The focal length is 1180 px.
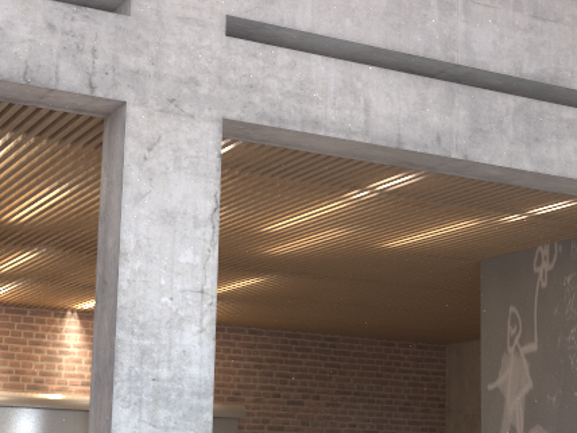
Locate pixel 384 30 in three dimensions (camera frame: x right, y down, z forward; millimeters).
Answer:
(534, -1033, 6689)

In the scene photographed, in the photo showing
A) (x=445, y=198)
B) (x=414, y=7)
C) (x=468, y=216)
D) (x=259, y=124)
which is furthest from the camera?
(x=468, y=216)

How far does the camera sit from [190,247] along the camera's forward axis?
588cm

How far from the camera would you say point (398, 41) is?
672cm

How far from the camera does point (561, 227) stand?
8.57 metres

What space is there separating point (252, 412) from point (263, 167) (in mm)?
8001

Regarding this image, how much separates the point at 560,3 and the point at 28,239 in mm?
4523

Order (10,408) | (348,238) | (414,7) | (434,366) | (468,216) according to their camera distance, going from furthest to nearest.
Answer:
(434,366)
(10,408)
(348,238)
(468,216)
(414,7)

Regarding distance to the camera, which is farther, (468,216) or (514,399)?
(514,399)

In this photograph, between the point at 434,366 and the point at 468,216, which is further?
the point at 434,366

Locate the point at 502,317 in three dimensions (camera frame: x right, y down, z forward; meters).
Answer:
(1.72, 0.82, 9.59)

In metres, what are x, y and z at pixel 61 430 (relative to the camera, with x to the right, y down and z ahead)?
(-2.53, 2.39, 12.96)

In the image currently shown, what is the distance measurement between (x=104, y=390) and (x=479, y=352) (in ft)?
34.4

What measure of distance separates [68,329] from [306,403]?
329 cm

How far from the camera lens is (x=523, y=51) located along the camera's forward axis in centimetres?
715

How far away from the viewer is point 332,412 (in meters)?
15.2

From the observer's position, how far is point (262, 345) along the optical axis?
14.8m

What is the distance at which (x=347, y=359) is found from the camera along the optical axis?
50.5 feet

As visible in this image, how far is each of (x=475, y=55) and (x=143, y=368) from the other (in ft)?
9.09

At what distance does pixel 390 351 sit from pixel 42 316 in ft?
15.7

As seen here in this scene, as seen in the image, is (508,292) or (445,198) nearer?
(445,198)

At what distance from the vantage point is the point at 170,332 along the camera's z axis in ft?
18.8

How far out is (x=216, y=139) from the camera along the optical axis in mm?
6054
